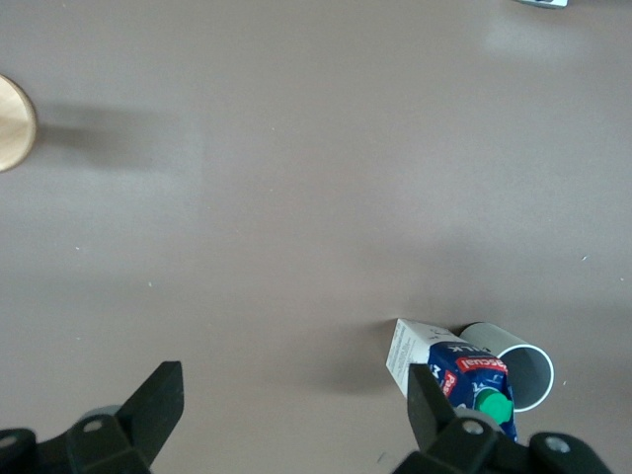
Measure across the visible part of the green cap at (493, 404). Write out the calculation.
True span ≈ 3.6 cm
Edges: (478, 394), (511, 416)
Apparent span = sqrt((511 - 478)^2 + (416 - 394)^2) = 40 px
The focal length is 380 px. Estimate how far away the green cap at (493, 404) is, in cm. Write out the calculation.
Depth = focal length * true span / apparent span = 380 * 3.6 / 40 = 34.2 cm
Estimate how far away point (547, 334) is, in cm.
54.9
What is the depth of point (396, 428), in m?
0.546
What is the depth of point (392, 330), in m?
0.532
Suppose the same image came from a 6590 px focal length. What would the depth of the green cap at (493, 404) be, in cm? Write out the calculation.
Depth = focal length * true span / apparent span = 6590 * 3.6 / 40 = 593.1 cm
